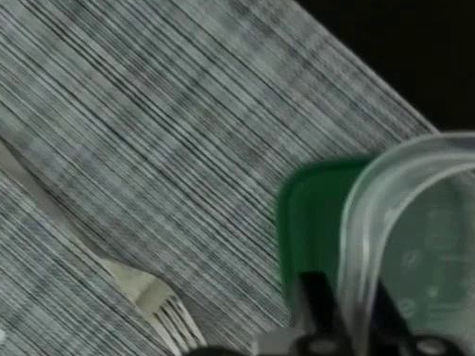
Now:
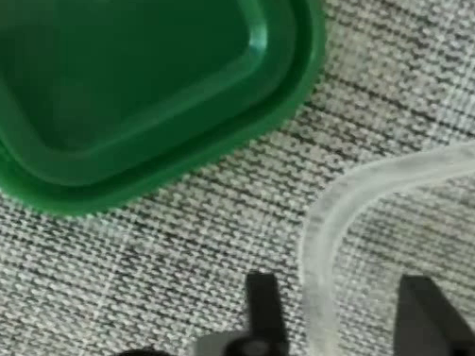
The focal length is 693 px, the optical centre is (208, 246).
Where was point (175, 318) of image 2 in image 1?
out of view
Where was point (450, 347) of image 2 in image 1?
on the gripper
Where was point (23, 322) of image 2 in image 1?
out of view
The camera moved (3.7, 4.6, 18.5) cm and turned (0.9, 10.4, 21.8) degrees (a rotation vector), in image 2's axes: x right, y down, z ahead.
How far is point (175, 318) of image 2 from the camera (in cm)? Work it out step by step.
In image 1: out of view, so can't triangulate
Estimated depth ≈ 19.1 cm
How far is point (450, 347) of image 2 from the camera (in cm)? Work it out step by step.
In image 1: it moves with the camera, so can't triangulate
Estimated depth ≈ 13.3 cm
